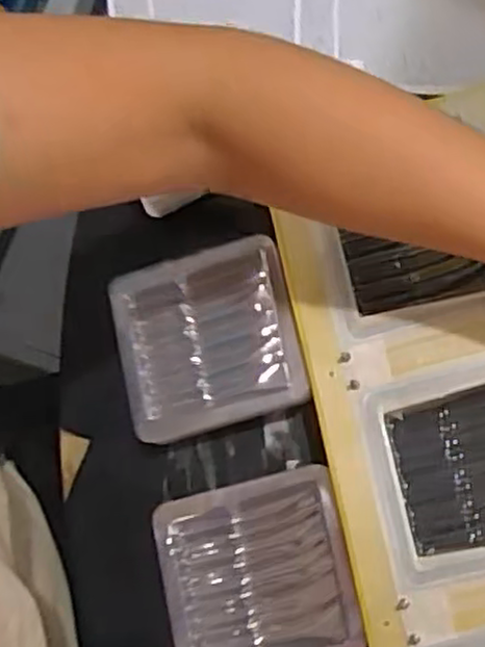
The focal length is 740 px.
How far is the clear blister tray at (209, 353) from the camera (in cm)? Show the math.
Endpoints: (185, 256), (226, 426)
Physical size: about 10.3 cm
Size in the image = sqrt((226 - 185)^2 + (426 - 256)^2) = 175 px
Distance = focal length * physical size / size in the image = 740 * 10.3 / 175 = 43.6 cm
